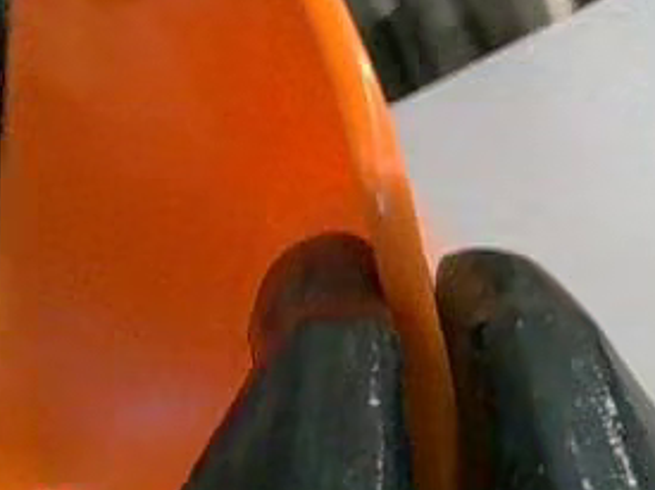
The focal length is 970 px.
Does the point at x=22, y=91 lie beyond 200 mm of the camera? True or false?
false
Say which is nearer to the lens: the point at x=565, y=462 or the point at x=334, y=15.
the point at x=565, y=462
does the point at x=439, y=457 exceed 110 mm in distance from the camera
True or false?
false
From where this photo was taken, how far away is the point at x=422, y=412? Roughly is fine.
76 mm
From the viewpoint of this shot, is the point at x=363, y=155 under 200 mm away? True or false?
true
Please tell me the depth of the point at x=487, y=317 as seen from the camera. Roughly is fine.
76 mm
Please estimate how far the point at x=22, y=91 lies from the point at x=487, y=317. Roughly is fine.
123 mm
